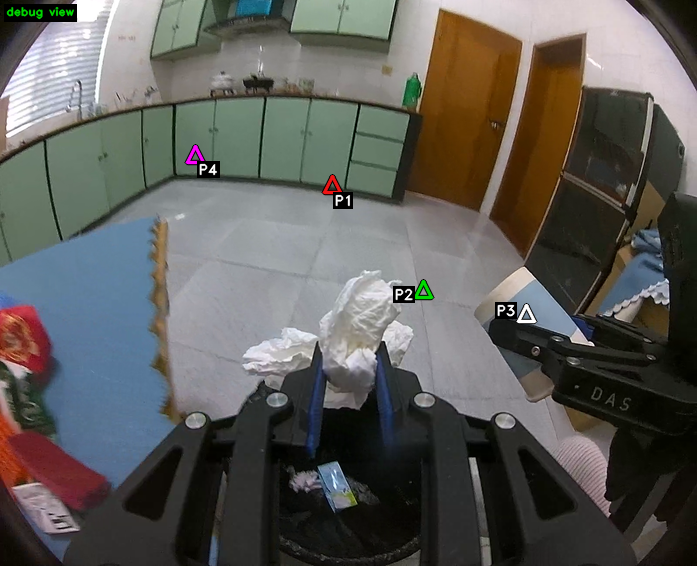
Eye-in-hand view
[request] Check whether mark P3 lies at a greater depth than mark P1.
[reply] No.
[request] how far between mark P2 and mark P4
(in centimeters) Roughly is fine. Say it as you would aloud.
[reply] Two hundred nineteen centimetres.
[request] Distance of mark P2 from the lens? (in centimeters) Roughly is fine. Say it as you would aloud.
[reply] One hundred eighteen centimetres.
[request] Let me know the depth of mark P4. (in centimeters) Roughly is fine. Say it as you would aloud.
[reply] One hundred eighty-eight centimetres.
